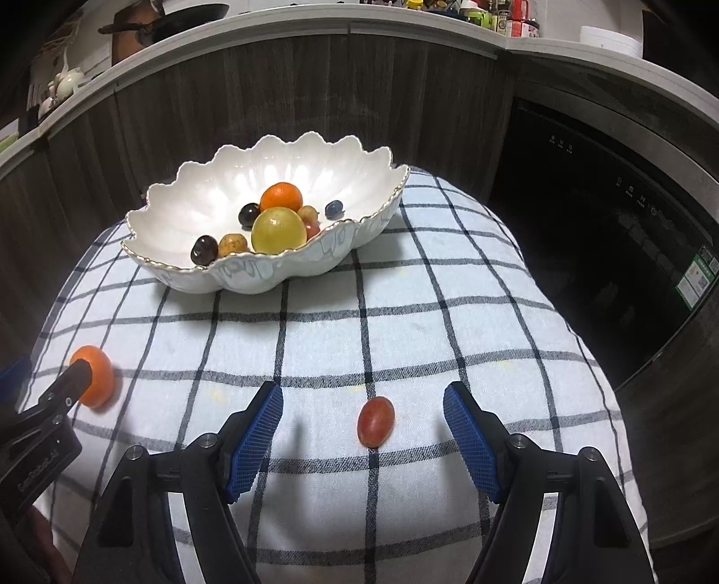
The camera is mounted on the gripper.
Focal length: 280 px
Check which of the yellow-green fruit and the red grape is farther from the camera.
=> The yellow-green fruit is more distant.
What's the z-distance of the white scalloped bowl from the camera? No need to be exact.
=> It's about 28 centimeters away.
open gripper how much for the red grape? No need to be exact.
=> Probably around 2 centimeters.
